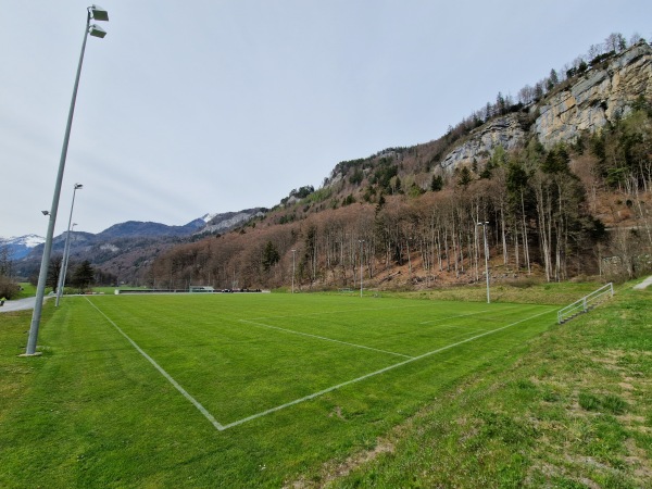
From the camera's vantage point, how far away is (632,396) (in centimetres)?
625

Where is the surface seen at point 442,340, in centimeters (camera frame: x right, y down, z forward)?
(603, 496, 1557)

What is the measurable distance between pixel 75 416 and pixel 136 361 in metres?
4.74

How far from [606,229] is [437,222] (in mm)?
28180

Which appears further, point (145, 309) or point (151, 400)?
point (145, 309)

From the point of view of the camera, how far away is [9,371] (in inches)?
363

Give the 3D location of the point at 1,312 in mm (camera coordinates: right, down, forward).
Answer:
(-27306, 5717, 25391)

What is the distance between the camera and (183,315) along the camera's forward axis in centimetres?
2511

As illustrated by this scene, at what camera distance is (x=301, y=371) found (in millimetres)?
10273

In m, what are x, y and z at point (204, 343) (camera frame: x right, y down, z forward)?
(-5.68, 4.66, 14.14)

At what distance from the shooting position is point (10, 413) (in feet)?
21.6

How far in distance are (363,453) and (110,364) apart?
9.78 m

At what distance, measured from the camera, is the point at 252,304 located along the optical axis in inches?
1499

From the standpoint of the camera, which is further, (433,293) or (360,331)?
(433,293)

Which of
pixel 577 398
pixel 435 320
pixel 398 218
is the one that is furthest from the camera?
pixel 398 218

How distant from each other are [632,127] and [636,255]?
48.2m

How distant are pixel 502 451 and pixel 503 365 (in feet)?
25.1

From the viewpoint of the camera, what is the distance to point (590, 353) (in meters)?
9.59

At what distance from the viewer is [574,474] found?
3.88 meters

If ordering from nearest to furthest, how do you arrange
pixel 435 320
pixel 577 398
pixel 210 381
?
pixel 577 398
pixel 210 381
pixel 435 320

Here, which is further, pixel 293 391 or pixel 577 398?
pixel 293 391

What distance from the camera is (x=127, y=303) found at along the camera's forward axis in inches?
1548

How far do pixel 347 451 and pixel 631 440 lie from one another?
4425 mm
